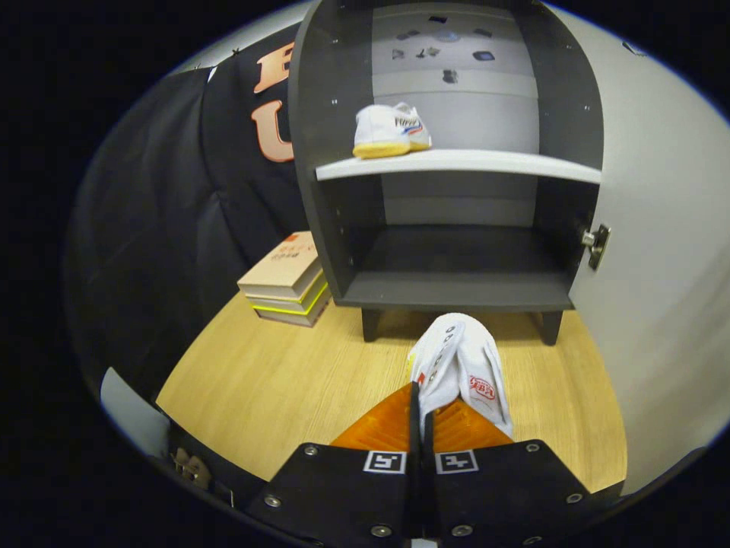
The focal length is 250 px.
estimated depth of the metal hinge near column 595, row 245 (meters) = 0.173
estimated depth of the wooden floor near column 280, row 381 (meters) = 0.364
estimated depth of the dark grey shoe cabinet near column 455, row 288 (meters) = 0.314
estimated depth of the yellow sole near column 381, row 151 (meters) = 0.242
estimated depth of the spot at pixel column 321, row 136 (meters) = 0.253
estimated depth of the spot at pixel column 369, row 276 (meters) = 0.382
